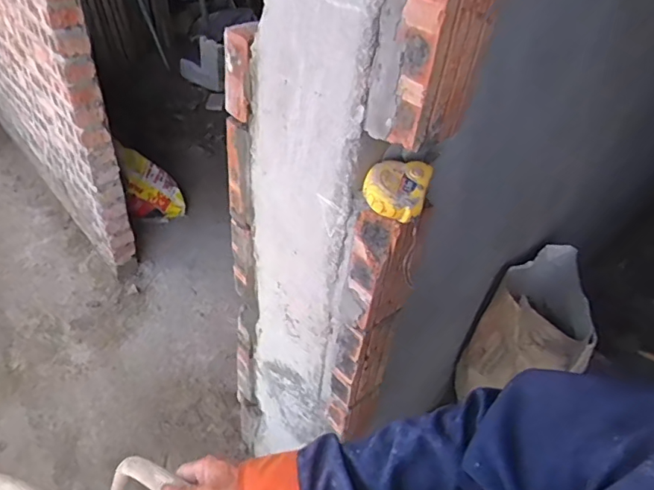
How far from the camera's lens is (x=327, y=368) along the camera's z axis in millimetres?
893

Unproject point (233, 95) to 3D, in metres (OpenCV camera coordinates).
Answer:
(-0.144, -0.229, 0.760)

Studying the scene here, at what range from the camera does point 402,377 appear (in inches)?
54.92

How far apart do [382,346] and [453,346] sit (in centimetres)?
59.9

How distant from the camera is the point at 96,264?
2.007m

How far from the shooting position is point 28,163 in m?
2.445

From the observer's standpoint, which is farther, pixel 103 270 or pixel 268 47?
pixel 103 270

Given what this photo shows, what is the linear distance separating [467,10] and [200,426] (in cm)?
143.2

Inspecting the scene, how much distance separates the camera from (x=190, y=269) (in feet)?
6.799

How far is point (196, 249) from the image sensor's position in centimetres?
210.7

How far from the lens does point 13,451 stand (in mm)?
1417

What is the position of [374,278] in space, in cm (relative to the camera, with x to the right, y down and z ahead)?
(6.4, 4.5, 68.1)

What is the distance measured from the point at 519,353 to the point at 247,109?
0.795 m

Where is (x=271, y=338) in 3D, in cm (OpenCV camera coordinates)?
(-11.4, 19.3, 102.3)

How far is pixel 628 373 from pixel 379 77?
1.806 metres

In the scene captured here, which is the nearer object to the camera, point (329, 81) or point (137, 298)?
point (329, 81)

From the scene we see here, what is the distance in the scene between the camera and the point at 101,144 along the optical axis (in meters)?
1.629

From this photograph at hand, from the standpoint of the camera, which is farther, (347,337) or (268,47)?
(347,337)

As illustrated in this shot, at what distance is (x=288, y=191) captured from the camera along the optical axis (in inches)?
29.76

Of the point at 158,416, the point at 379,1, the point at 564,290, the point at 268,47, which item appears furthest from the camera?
the point at 158,416

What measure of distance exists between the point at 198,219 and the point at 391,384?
1.231 meters

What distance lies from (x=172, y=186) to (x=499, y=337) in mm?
1590

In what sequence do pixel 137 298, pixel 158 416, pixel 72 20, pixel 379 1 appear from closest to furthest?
pixel 379 1 < pixel 72 20 < pixel 158 416 < pixel 137 298
